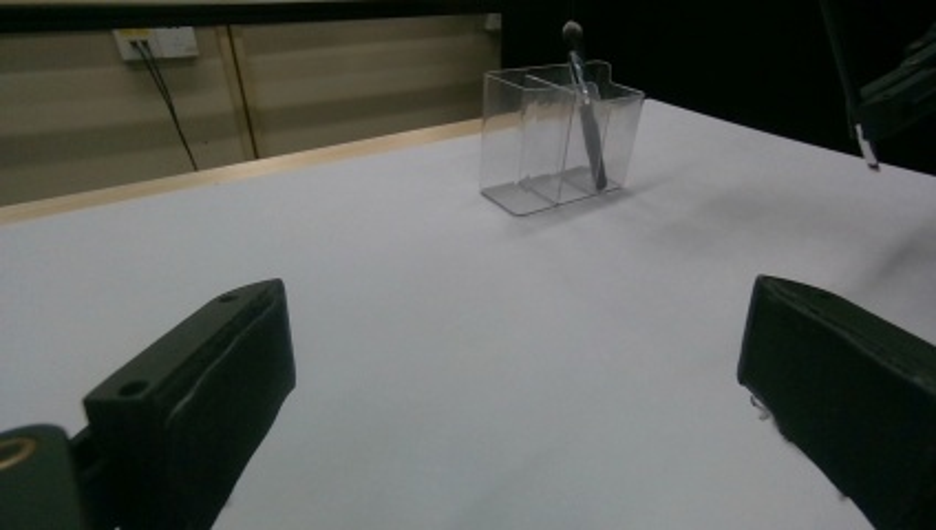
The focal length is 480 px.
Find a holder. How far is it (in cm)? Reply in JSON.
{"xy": [541, 173], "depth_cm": 37.3}
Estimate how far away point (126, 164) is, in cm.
125.7
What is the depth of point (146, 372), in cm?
6.1
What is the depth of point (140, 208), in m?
0.372
